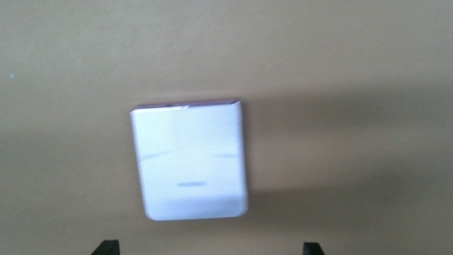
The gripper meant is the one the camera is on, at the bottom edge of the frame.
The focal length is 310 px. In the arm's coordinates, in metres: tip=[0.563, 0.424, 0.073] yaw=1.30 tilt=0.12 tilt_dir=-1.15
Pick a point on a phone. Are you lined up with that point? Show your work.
Phone: at (189, 144)
Where the gripper would land: (226, 204)
Error right in the image: about -0.025 m
Error up in the image: about 0.044 m
Image right, in the arm's axes = (cos(yaw), sin(yaw)) = (cos(1.30), sin(1.30)) = (0.267, 0.964)
Image up, in the arm's axes = (-sin(yaw), cos(yaw)) = (-0.964, 0.267)
Move = error right * image right + error up * image up = -0.025 * (0.267, 0.964) + 0.044 * (-0.964, 0.267) = (-0.049, -0.012) m
New position = tip + move = (0.563, 0.424) + (-0.049, -0.012) = (0.514, 0.412) m
Length of the move = sqrt((-0.049)^2 + (-0.012)^2) = 0.050 m
Lined up (within 0.02 m)? 0.050 >= 0.02, so no
